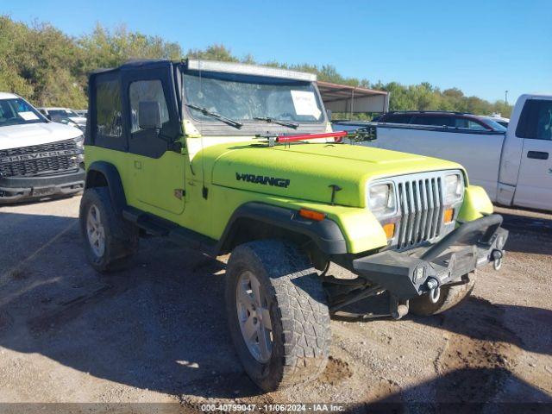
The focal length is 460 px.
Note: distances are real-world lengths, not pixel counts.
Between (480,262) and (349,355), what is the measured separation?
1.16 m

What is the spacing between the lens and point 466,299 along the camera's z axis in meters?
3.88

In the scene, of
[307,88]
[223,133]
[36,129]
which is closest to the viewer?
[223,133]

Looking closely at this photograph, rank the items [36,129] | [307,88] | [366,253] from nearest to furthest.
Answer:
[366,253]
[307,88]
[36,129]

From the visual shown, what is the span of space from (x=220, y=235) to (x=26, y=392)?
1648 mm

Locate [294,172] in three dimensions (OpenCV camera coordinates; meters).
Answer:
(0.12, -0.23, 2.99)

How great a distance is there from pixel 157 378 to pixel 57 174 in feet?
20.6

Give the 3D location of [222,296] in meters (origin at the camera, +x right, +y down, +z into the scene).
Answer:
(-0.52, 0.86, 4.40)

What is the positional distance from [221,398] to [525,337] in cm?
248

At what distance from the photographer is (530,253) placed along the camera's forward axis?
19.3 ft

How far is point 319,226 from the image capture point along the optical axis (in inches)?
102

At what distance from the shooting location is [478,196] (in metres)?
3.45

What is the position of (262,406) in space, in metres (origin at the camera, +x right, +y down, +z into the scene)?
(-0.08, 1.23, 2.83)

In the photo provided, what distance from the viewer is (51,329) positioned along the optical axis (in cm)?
382

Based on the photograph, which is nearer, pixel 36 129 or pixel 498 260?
pixel 498 260

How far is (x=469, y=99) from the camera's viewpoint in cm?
4888

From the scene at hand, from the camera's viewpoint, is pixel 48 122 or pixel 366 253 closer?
pixel 366 253

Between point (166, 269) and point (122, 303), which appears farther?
point (166, 269)

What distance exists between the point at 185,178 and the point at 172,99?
0.64 meters

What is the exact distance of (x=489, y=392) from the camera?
297 cm

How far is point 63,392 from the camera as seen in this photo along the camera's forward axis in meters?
3.01

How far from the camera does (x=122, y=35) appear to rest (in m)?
43.2

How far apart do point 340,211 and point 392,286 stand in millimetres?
506
